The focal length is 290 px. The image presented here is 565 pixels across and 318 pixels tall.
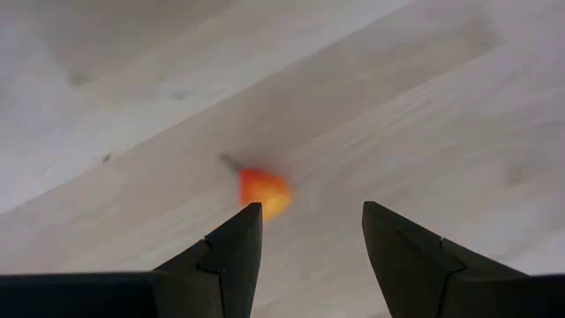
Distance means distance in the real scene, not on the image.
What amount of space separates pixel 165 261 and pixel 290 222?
0.091 meters

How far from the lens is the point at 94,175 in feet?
0.610

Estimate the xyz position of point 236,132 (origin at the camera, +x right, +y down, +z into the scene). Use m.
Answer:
(-0.031, -0.019, 0.184)

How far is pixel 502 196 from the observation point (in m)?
0.198

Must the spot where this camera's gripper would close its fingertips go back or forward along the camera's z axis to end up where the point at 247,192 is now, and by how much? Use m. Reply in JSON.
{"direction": "forward", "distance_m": 0.065}

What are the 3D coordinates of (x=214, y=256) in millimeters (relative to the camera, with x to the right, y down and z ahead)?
(-16, 22, 65)

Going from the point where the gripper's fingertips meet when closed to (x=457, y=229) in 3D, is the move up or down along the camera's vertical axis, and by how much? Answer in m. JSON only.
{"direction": "down", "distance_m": 0.029}

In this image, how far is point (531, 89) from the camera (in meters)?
0.184

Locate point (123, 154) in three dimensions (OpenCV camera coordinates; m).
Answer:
(-0.105, -0.005, 0.184)

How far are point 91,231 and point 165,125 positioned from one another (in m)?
0.091

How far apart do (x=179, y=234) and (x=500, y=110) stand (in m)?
0.230

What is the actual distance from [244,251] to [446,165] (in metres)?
0.169

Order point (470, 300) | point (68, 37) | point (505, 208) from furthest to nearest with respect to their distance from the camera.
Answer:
point (505, 208) → point (68, 37) → point (470, 300)

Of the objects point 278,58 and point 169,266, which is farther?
point 278,58

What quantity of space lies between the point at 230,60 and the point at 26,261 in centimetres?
19.8

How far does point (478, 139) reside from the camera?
0.623 feet

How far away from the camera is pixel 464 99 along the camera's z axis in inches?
7.26

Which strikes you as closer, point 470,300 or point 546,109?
point 470,300

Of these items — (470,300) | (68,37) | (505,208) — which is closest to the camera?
(470,300)

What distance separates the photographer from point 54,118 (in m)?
0.179

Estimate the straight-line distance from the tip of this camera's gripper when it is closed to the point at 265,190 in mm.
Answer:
65

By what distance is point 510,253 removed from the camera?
0.206 metres

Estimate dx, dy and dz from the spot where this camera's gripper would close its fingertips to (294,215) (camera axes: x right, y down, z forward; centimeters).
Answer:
(-0.4, 1.7, 8.5)

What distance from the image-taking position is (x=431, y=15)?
174 millimetres

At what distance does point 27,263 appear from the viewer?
197 mm

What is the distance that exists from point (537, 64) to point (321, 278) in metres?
0.199

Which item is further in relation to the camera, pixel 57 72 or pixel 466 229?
pixel 466 229
